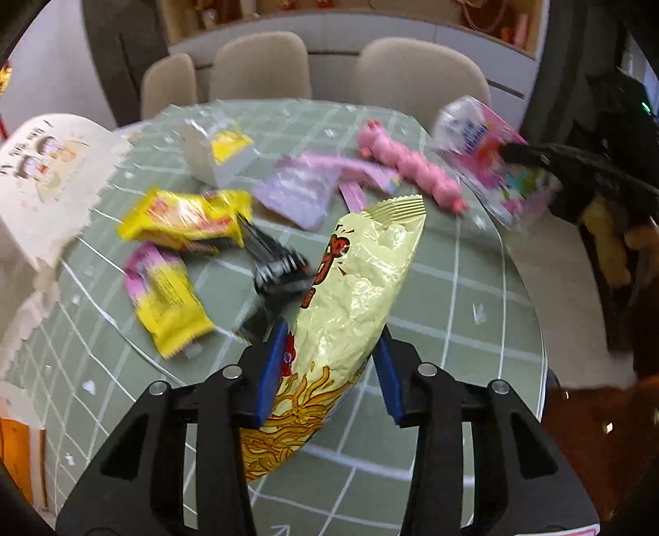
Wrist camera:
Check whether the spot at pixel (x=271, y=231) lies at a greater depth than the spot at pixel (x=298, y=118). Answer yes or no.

No.

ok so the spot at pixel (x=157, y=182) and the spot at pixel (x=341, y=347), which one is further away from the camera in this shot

The spot at pixel (x=157, y=182).

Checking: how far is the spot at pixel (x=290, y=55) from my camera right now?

65.9 centimetres.

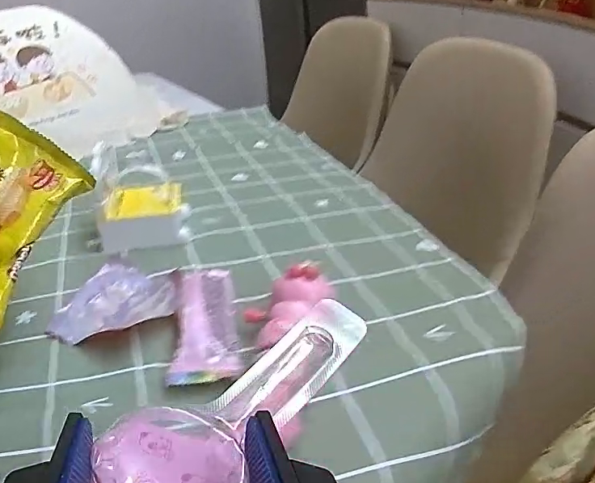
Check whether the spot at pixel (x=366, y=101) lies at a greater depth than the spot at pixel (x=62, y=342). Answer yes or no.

Yes.

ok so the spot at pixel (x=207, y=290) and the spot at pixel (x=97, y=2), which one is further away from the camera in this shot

The spot at pixel (x=97, y=2).

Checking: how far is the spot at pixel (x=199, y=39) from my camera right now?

206.6 centimetres.

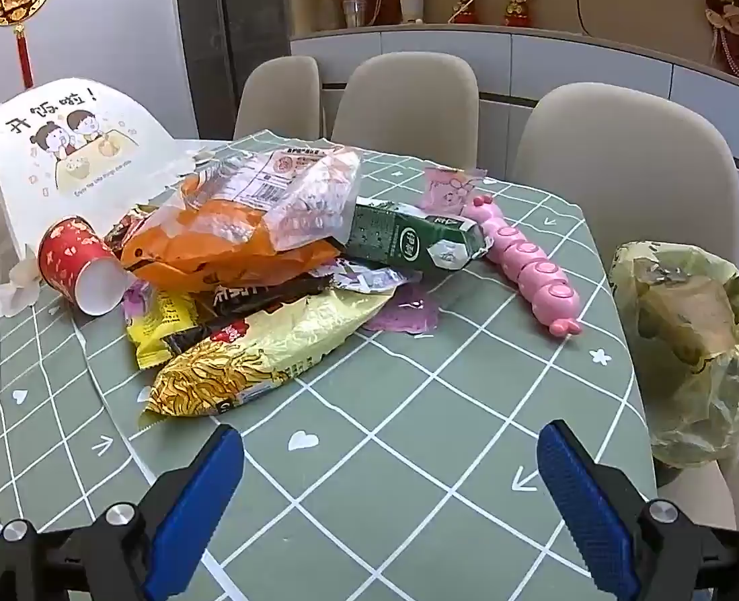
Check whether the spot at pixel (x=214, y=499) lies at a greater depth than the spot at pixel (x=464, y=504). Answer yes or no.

No.

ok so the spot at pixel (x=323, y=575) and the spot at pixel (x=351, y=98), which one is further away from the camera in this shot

The spot at pixel (x=351, y=98).

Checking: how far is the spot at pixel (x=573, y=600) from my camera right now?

11.5 centimetres.

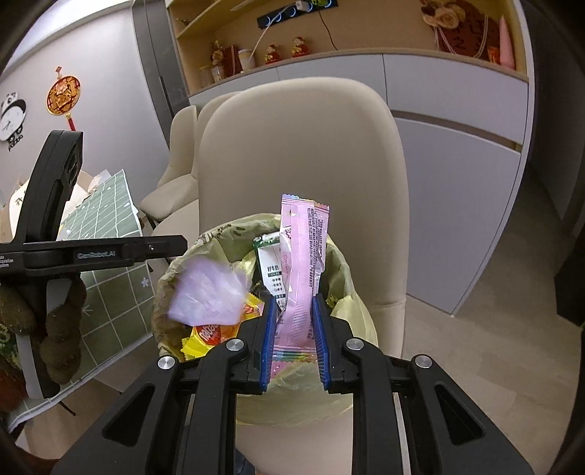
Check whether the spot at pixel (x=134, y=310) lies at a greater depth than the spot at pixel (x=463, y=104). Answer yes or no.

No.

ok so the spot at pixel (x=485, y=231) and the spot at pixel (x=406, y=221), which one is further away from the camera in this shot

The spot at pixel (x=485, y=231).

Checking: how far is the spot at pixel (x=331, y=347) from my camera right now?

7.5 centimetres.

